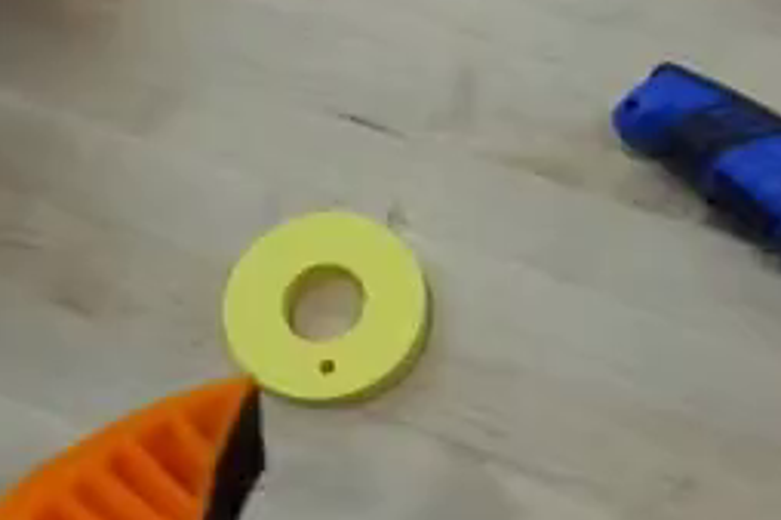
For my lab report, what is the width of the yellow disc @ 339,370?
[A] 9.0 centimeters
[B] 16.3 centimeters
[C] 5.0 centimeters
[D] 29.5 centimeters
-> A
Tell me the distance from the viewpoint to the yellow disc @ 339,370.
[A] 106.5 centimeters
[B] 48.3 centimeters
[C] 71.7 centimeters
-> B
